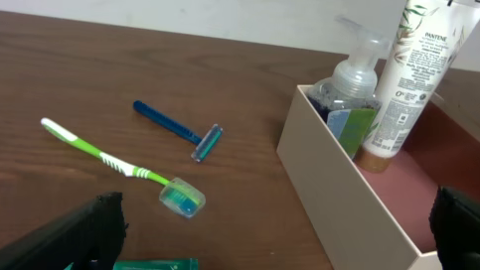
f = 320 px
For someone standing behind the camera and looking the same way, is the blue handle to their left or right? left
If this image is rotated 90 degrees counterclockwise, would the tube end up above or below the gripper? above
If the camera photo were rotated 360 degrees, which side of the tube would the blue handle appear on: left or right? left
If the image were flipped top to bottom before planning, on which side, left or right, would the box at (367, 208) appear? right
